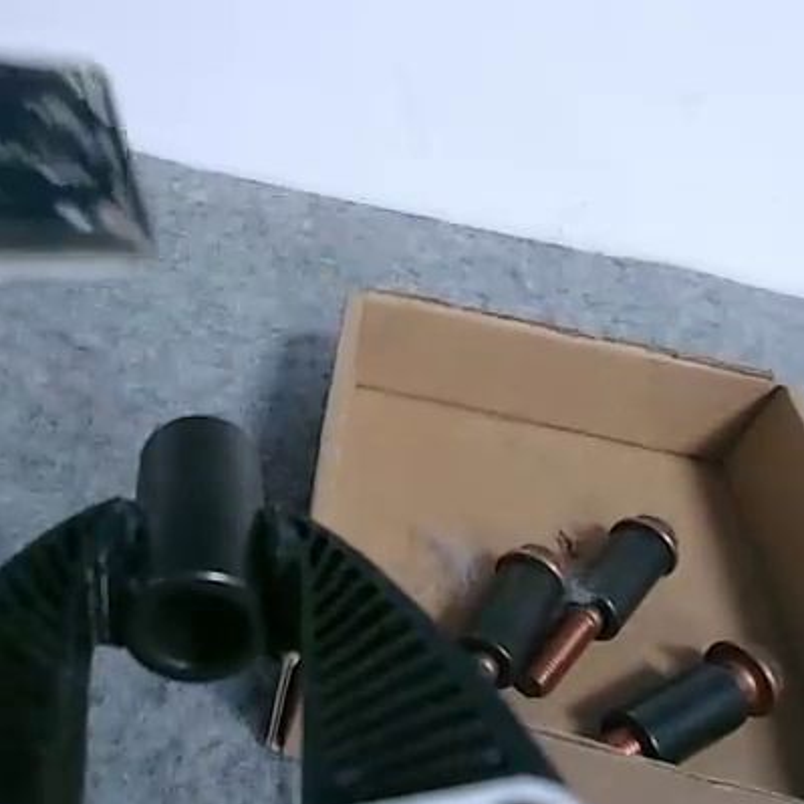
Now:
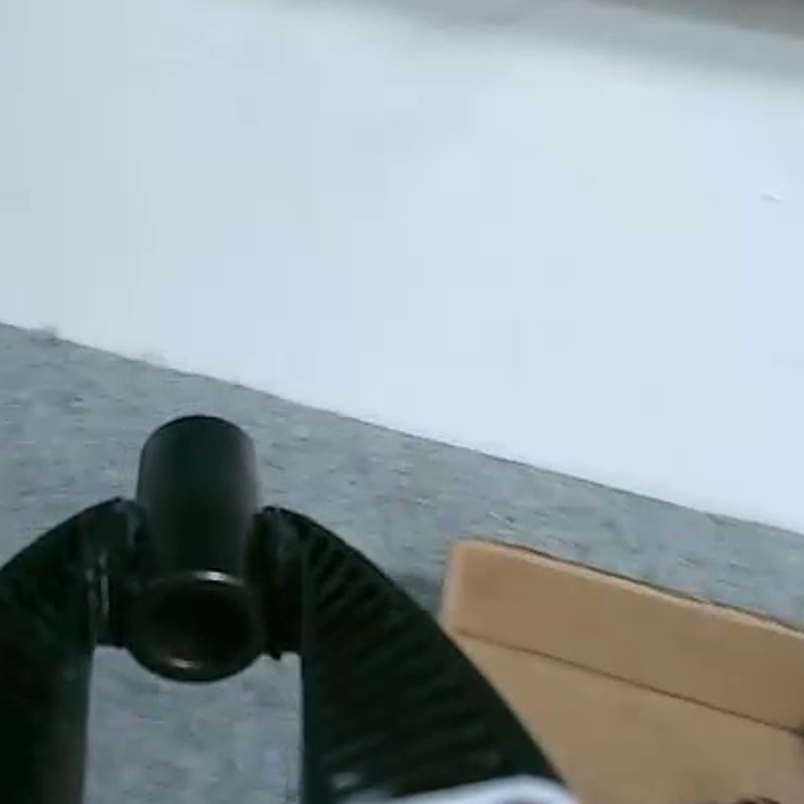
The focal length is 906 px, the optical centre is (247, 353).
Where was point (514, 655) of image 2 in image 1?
[411, 402]
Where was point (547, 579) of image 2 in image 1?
[442, 325]
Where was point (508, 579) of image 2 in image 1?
[404, 328]
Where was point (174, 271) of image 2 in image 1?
[48, 23]
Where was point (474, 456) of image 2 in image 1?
[379, 213]
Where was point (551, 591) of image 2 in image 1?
[446, 337]
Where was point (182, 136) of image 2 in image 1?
out of view
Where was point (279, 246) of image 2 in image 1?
out of view
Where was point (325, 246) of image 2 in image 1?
out of view
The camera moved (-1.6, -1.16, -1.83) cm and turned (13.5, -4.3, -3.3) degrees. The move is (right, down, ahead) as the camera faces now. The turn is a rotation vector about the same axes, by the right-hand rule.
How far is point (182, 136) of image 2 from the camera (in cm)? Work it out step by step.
In image 1: out of view, so can't triangulate
Estimated depth: about 46.4 cm
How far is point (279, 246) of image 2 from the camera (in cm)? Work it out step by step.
In image 1: out of view, so can't triangulate
Estimated depth: about 47.1 cm
